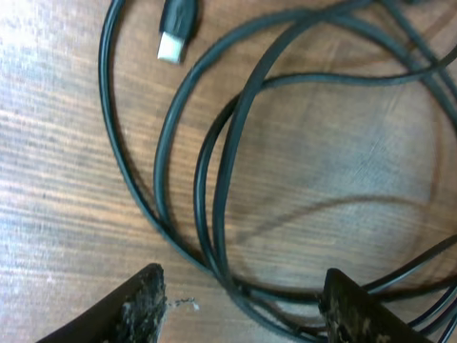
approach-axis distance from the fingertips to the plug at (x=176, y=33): 4.1 cm.
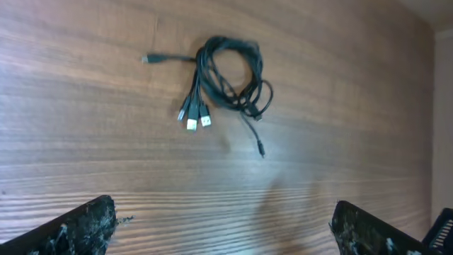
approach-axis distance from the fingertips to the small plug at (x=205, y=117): 21.9 cm.
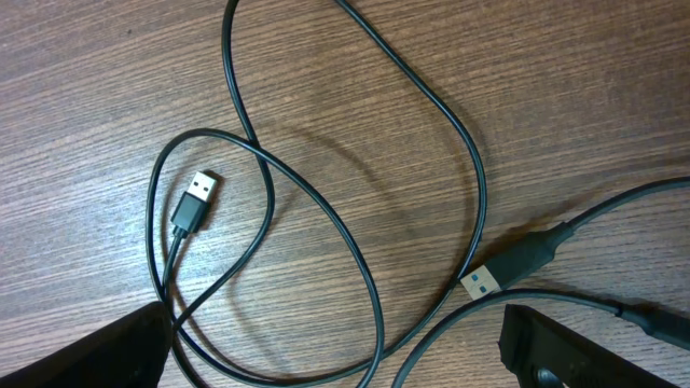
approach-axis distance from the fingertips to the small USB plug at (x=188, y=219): 8.4 cm.
